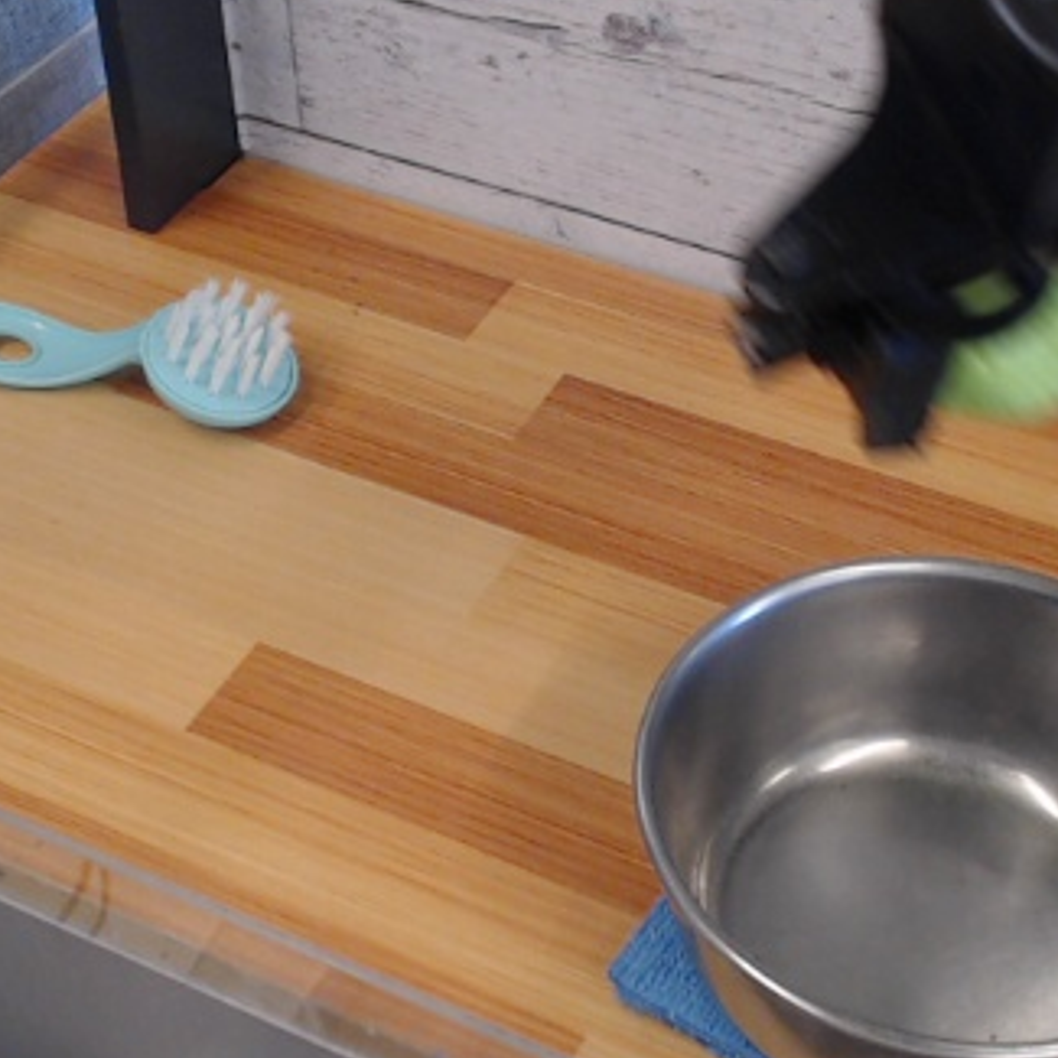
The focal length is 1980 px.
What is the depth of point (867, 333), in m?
0.301
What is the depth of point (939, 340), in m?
0.298
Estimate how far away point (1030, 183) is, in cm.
27.5
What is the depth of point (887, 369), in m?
0.302
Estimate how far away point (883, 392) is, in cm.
30.9
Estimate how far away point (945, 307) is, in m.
0.301
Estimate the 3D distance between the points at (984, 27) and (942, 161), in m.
0.025
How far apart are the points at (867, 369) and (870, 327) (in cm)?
1.1
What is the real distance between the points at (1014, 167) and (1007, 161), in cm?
0.2
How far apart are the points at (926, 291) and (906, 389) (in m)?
0.019
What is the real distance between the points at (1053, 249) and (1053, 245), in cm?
0.1
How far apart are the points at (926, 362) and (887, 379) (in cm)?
0.6
